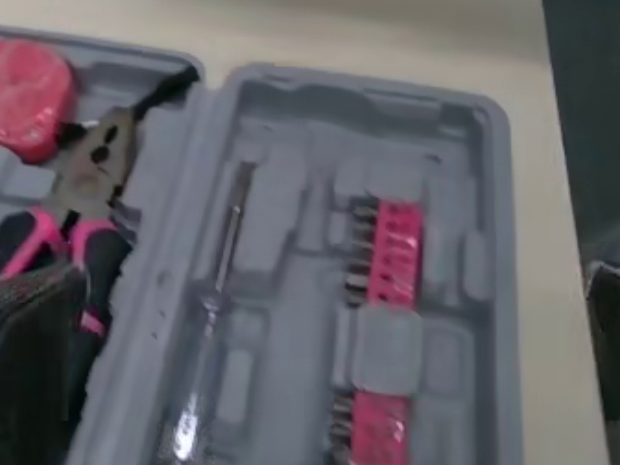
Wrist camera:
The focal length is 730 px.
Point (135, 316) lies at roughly 9.4 in from the camera.
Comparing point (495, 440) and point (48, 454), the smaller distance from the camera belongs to point (48, 454).
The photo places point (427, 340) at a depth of 9.9 in.
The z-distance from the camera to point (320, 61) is 13.3 in.
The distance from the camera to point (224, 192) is 10.8 in.
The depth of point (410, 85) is 12.1 in.
